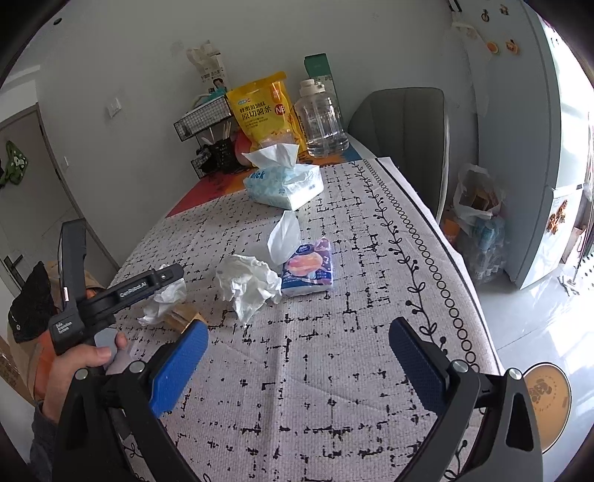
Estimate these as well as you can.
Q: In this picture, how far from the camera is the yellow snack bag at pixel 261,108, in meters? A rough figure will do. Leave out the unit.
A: 0.60
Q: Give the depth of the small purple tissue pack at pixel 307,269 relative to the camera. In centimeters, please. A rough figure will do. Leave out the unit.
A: 24
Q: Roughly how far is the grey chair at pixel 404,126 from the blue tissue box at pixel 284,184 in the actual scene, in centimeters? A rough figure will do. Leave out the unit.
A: 65
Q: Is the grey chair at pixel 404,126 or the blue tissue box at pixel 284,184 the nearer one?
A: blue tissue box
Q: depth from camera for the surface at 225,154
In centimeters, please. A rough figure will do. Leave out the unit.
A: 80
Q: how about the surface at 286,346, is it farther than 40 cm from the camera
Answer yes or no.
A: No
